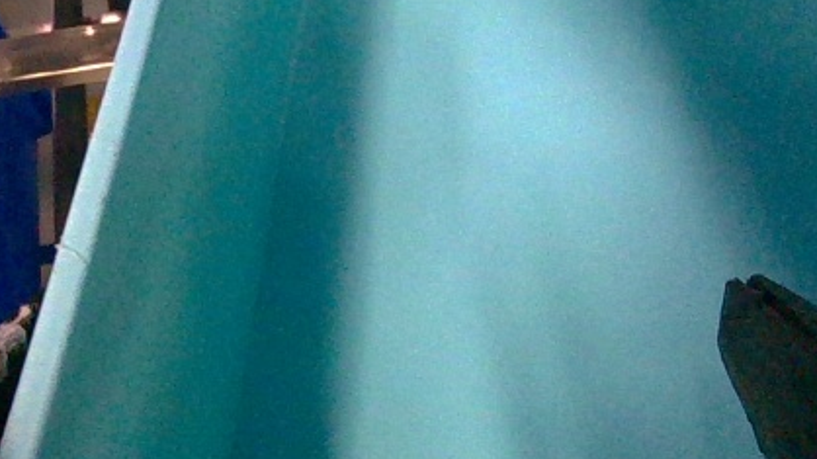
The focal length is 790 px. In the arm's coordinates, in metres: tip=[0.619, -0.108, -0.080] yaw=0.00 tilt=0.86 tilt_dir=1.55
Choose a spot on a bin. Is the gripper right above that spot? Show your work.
Bin: at (475, 137)
Spot straight below the gripper: (370, 354)
Error right in the image: about 0.031 m
Error up in the image: about 0.056 m
Image right, in the arm's axes = (cos(yaw), sin(yaw)) = (cos(0.00), sin(0.00)) = (1.000, 0.000)
Image up, in the arm's axes = (-sin(yaw), cos(yaw)) = (0.000, 1.000)
Move = error right * image right + error up * image up = 0.031 * (1.000, 0.000) + 0.056 * (0.000, 1.000) = (0.031, 0.056) m
Target = tip + move = (0.619, -0.108) + (0.031, 0.056) = (0.650, -0.052) m
Distance to move = sqrt(0.031^2 + 0.056^2) = 0.064 m
Lined up (within 0.02 m)? 0.064 >= 0.02, so no
